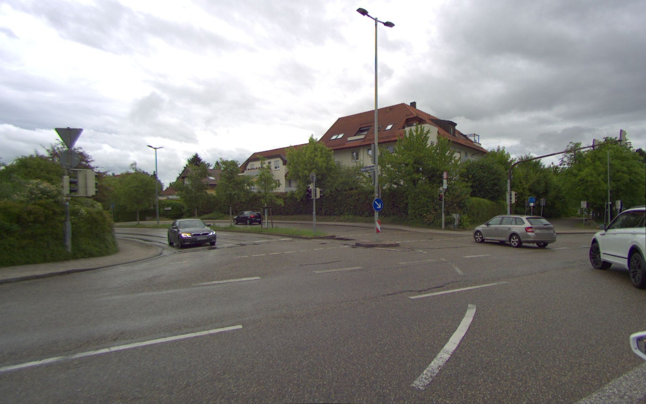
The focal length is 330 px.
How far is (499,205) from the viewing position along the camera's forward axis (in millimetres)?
37410

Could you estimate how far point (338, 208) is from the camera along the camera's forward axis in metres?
35.4

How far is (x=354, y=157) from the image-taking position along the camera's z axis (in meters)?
42.0

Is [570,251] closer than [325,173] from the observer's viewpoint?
Yes

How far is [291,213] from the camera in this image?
40005 millimetres

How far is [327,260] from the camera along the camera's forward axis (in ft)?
32.6

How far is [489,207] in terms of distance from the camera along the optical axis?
3468cm

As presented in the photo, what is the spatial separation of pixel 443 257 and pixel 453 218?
16684mm

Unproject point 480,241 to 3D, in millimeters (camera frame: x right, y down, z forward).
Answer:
(7933, 1808, 16964)

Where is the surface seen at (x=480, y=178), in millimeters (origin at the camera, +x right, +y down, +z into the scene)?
(16533, -2624, 35368)

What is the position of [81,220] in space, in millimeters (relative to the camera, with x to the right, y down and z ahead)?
(-9120, 553, 12374)

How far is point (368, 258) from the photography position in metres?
10.2

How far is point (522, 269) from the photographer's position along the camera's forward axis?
8.46 m

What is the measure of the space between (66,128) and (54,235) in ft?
11.5

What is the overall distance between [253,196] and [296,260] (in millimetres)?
35699

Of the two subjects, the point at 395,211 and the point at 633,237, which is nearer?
the point at 633,237

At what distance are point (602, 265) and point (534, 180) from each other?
4563cm

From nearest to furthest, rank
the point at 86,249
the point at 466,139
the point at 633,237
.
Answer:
the point at 633,237, the point at 86,249, the point at 466,139

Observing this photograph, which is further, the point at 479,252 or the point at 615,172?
the point at 615,172

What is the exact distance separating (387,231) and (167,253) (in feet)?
43.1

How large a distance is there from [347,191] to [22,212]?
26.9 m

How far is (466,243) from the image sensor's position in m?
15.0

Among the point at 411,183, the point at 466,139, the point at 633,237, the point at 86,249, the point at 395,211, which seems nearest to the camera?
the point at 633,237
